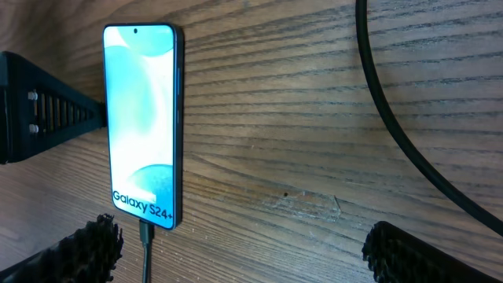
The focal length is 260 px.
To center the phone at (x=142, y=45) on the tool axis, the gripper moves 7.8 centimetres to the left and 5.7 centimetres up.
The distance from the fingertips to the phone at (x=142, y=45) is 15.6 centimetres.
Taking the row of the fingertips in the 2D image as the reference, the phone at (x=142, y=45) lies above it.
